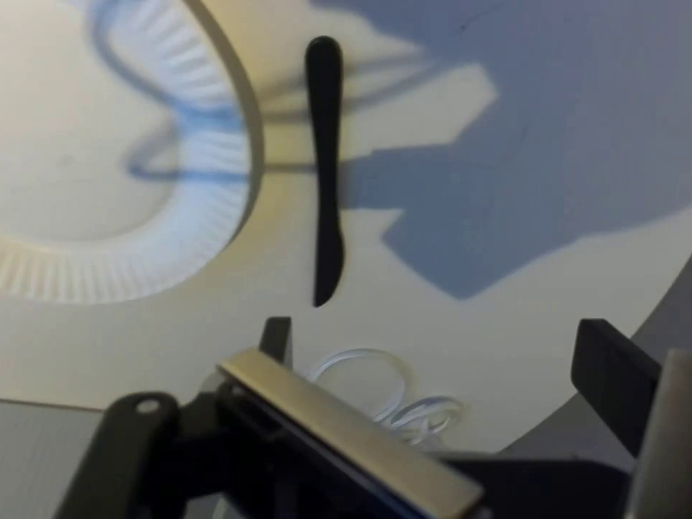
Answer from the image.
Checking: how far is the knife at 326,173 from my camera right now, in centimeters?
31.2 cm
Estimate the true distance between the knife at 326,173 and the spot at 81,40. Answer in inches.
5.5 in
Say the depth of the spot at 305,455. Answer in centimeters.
8.7 cm
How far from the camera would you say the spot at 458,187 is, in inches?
13.1 in
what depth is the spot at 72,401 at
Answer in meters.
0.446 m
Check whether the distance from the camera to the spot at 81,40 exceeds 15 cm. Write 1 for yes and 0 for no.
1
